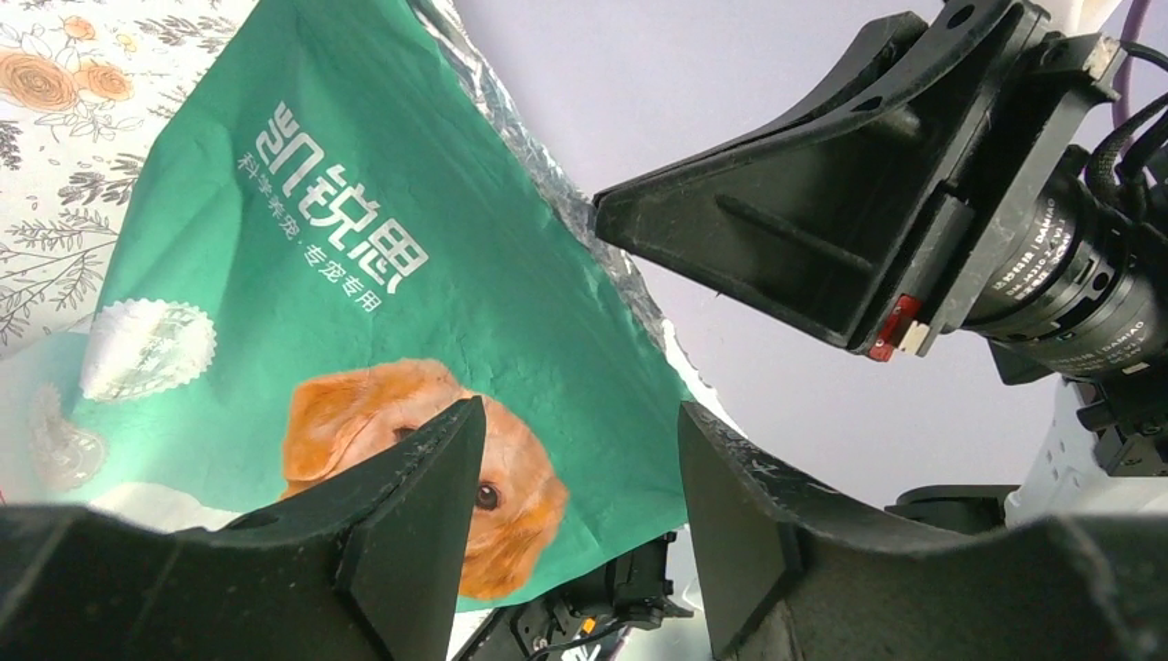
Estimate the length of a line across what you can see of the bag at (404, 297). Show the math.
Physical size ≈ 17.6 cm
Endpoints: (124, 222), (672, 369)
Size in the image = √((672 - 124)² + (369 - 222)²) = 567 px
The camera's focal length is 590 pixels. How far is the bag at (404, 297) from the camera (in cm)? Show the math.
Distance from the camera = focal length × physical size / size in the image = 590 × 17.6 / 567 = 18.3 cm
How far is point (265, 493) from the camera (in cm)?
21.8
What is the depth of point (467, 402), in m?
0.139
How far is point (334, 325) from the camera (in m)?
0.197
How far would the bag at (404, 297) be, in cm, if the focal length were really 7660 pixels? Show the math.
Distance from the camera = focal length × physical size / size in the image = 7660 × 17.6 / 567 = 237.8 cm
